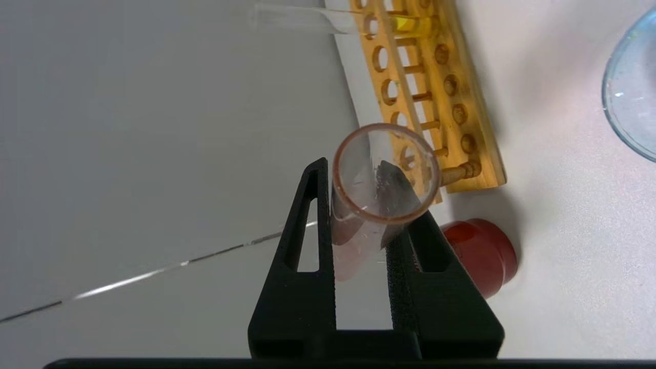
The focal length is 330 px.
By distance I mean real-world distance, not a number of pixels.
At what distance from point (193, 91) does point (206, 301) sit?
267 millimetres

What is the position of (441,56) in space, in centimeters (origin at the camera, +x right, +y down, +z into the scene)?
(11.4, -12.3, 32.1)

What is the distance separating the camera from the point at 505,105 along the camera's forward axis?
0.933 feet

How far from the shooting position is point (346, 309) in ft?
1.55

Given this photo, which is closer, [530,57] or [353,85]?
[530,57]

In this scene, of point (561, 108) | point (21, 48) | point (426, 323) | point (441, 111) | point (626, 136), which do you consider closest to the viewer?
point (426, 323)

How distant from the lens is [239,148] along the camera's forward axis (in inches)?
17.50

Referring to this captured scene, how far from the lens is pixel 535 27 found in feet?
0.81

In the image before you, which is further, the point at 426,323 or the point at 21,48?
the point at 21,48

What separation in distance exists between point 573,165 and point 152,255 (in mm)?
425

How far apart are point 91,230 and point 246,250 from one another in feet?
0.57

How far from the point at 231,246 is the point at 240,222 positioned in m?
0.03

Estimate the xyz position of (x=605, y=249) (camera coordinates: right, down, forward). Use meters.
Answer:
(0.206, 0.049, 0.241)

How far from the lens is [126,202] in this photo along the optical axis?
15.15 inches

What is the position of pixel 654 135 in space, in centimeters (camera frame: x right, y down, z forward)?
(19.3, -2.7, 19.2)

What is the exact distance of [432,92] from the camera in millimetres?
335

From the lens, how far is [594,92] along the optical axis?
0.732ft

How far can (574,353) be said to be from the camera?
0.28 metres

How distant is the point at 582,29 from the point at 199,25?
42.8cm

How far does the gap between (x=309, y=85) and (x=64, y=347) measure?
0.43 metres

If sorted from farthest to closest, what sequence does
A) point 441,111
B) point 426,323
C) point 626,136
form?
point 441,111 > point 626,136 > point 426,323

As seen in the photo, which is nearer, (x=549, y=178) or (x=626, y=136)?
(x=626, y=136)

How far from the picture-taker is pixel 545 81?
0.25 m
